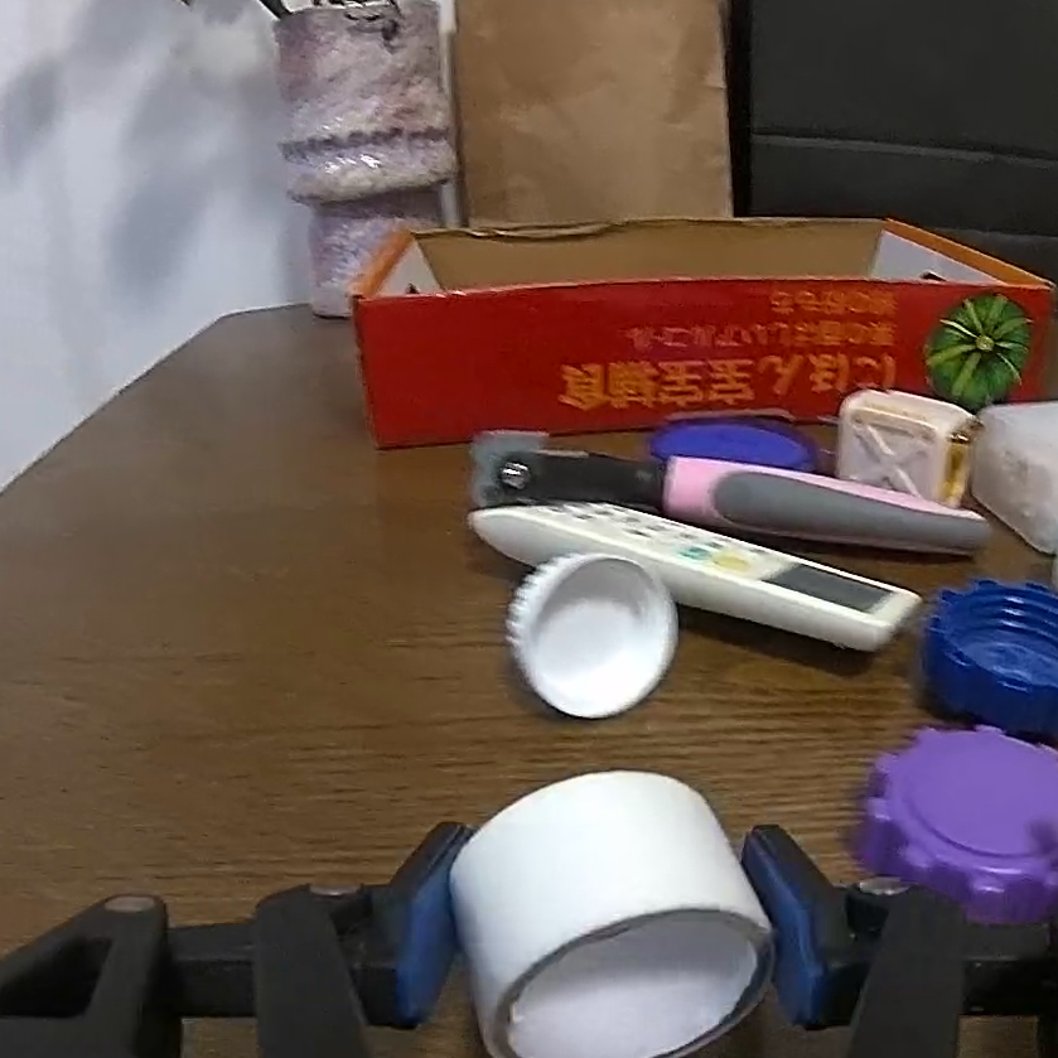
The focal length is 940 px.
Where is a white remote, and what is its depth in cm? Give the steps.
Location: (713, 573)
Edge pixels: (481, 510), (903, 621)
Span in the image = √((903 - 481)² + (621 - 510)²) = 436 px
Physical span ≈ 12.9 cm
Distance = focal length · physical span / span in the image = 940 · 12.9 / 436 = 27.8 cm
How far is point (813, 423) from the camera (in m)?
0.43
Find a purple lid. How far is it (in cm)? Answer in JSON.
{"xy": [979, 817], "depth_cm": 17.9}
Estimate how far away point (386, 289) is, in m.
0.43
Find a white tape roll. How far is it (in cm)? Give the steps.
Location: (642, 988)
Edge pixels: (469, 970), (746, 878)
Span in the image = √((746 - 469)² + (970 - 878)²) = 292 px
Physical span ≈ 3.9 cm
Distance = focal length · physical span / span in the image = 940 · 3.9 / 292 = 12.6 cm
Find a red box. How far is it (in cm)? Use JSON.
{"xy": [607, 328], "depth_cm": 39.1}
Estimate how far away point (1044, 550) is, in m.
0.31
